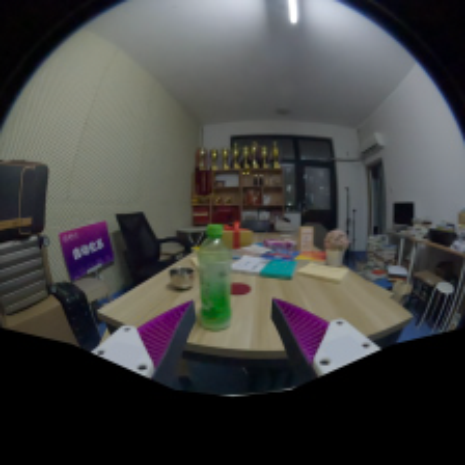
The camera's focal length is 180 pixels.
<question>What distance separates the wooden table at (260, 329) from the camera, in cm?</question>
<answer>Maybe 34 centimeters.</answer>
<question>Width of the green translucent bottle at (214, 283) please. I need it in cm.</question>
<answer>Approximately 5 centimeters.</answer>
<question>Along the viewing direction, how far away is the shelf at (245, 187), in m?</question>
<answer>Somewhere near 3.53 meters.</answer>
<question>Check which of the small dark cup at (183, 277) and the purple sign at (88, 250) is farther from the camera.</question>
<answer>My answer is the purple sign.</answer>
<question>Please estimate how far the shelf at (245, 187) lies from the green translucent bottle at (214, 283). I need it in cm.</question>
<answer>Somewhere around 336 centimeters.</answer>
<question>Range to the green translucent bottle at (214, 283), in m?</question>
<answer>I'd estimate 0.32 meters.</answer>
